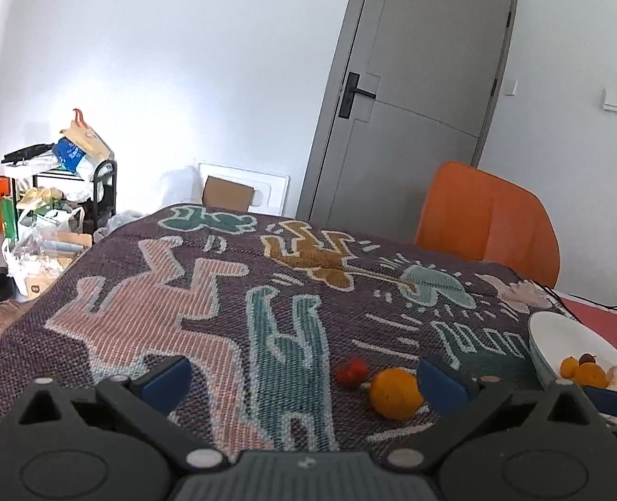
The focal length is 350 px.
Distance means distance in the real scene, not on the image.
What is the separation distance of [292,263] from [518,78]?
166.6 centimetres

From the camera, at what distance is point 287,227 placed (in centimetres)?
48.4

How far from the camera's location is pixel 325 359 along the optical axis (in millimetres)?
253

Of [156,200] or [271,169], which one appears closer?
[156,200]

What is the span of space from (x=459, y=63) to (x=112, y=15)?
1.79 meters

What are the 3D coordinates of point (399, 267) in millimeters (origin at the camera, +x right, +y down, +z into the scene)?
(119, 21, 438)

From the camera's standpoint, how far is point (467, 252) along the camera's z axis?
80.2cm

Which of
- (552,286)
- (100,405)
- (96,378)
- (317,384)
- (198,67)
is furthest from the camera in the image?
(198,67)

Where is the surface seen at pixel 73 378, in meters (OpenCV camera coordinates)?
(-0.154, 0.081, 0.174)

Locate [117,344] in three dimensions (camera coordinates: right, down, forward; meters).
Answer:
(-0.135, 0.064, 0.209)

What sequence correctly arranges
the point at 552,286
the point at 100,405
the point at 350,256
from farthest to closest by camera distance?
the point at 552,286, the point at 350,256, the point at 100,405

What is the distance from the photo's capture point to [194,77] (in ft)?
4.74

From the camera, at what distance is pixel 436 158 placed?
1.66 meters

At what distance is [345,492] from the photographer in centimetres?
4.8

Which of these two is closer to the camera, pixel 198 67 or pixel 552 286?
pixel 552 286

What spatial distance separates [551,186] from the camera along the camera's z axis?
43.08 inches

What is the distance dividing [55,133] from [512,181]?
7.781ft

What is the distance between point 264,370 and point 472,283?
34.5 cm

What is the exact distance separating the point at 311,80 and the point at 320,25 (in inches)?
11.45

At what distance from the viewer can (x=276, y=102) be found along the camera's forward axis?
1.52 metres

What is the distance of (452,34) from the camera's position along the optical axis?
1.38m

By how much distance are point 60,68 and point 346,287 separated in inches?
78.75
